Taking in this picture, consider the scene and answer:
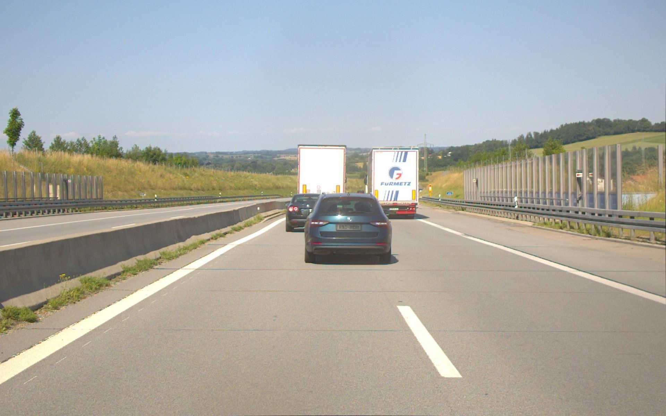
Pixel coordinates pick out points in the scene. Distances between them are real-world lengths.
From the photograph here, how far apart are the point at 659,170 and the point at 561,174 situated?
11.0 meters

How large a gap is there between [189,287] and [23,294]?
4388mm

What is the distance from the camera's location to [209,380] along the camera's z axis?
9.37 m

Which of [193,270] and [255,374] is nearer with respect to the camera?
[255,374]

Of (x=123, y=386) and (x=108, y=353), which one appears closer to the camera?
(x=123, y=386)

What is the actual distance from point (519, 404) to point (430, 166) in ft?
183

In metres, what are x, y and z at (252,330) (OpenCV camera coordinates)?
(-0.84, 1.35, 12.73)

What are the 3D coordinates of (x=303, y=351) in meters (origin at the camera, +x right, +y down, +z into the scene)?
(-0.26, 1.39, 11.27)

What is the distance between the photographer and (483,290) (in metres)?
18.0

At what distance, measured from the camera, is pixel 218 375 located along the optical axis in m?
9.71

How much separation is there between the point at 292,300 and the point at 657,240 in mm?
20894

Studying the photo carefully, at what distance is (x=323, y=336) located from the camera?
40.1 feet

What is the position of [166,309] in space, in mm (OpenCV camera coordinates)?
(-2060, 1315, 14877)

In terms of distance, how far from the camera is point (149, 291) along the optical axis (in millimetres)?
17275

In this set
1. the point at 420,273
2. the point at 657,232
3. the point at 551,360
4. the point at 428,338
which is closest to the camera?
the point at 551,360

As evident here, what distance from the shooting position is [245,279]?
20.0 m

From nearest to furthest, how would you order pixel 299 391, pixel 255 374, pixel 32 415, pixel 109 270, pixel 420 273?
1. pixel 32 415
2. pixel 299 391
3. pixel 255 374
4. pixel 109 270
5. pixel 420 273

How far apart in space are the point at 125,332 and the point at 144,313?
1880 mm

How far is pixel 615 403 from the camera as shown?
28.1 feet

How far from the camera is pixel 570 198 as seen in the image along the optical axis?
5487cm

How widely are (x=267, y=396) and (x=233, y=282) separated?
10.5 meters

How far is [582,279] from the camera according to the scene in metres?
20.3

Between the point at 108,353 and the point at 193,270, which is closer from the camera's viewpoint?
the point at 108,353
